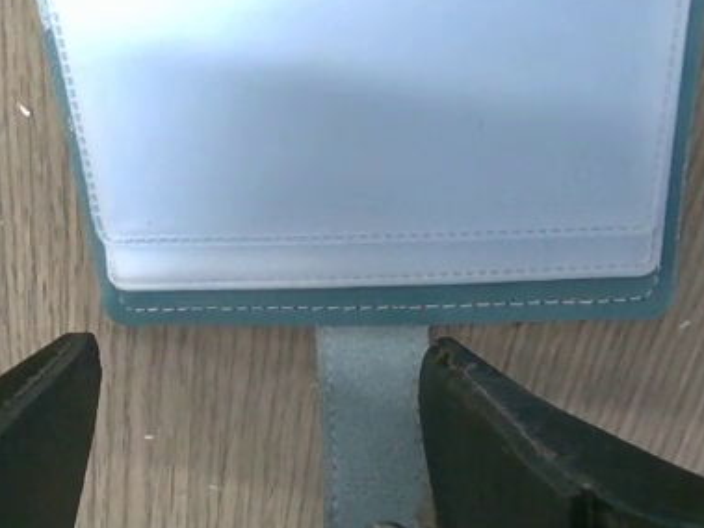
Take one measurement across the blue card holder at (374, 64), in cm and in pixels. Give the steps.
True size ≈ 9.9 cm
Edges: (56, 76), (698, 57)
Apparent size = √((698 − 56)² + (76 − 57)²) = 642 px
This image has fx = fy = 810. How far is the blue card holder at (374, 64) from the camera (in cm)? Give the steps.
Depth = focal length × true size / apparent size = 810 × 9.9 / 642 = 12.5 cm
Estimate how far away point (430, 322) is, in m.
0.140
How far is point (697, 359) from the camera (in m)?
0.149
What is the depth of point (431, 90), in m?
0.122
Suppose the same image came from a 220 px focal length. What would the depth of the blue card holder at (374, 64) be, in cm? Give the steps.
Depth = focal length × true size / apparent size = 220 × 9.9 / 642 = 3.4 cm
